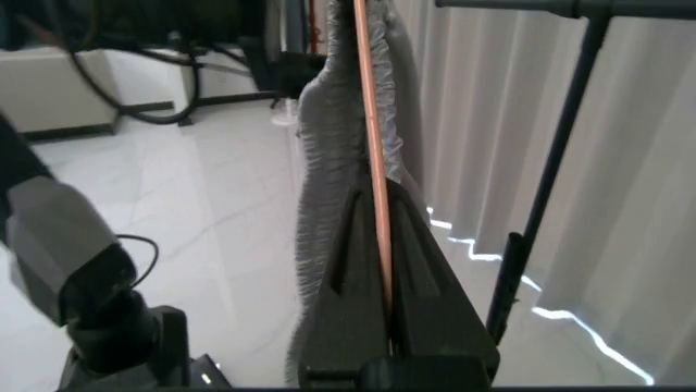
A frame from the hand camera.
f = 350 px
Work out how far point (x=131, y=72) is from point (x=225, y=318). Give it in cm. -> 261 centimeters
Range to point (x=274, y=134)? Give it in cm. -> 291 centimeters
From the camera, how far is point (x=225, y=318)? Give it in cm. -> 132 centimeters
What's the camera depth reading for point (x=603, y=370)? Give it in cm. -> 112 centimeters
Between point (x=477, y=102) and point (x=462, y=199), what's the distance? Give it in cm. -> 45 centimeters
